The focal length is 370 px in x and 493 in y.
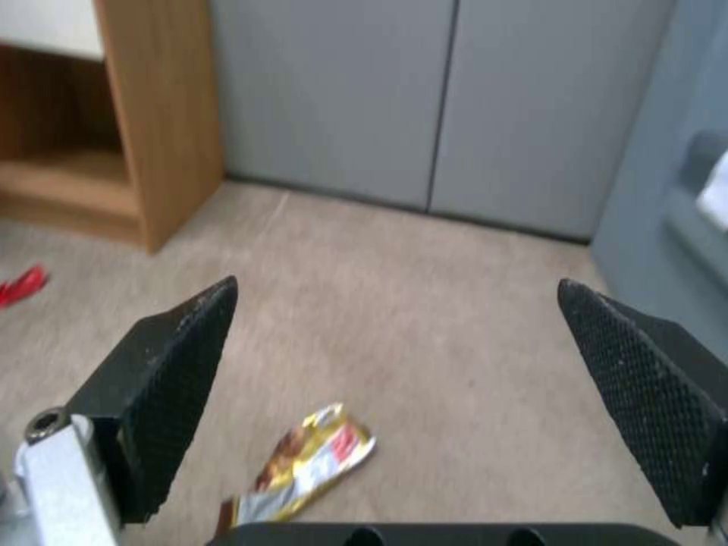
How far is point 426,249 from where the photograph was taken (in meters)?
0.855

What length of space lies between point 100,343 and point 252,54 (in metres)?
0.574

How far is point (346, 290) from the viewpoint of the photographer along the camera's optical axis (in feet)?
2.364

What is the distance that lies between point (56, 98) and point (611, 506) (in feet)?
4.135

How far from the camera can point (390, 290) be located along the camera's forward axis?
734 mm

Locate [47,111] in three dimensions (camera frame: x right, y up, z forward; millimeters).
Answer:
(-753, 285, 866)

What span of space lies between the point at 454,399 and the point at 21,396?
606mm

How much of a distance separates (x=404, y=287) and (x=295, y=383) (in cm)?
28.5

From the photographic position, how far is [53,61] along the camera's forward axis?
2.848 feet

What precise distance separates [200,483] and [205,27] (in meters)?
0.724

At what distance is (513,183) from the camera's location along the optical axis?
904mm

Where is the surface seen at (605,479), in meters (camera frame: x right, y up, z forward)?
(0.322, -0.209, 0.489)

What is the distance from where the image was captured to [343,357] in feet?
1.967

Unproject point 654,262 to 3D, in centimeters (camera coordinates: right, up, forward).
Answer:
(51.8, 1.3, 65.5)

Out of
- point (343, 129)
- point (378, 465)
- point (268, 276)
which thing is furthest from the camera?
point (343, 129)

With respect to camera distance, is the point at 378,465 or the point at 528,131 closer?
the point at 378,465

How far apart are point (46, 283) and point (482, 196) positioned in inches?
36.63

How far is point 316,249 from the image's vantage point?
2.646 feet

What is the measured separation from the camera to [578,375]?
0.620 meters

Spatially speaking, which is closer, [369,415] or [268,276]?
[369,415]

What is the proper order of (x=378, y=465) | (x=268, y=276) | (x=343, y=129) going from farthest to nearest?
(x=343, y=129), (x=268, y=276), (x=378, y=465)

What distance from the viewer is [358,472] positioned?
18.34 inches

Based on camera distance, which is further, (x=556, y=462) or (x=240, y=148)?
(x=240, y=148)
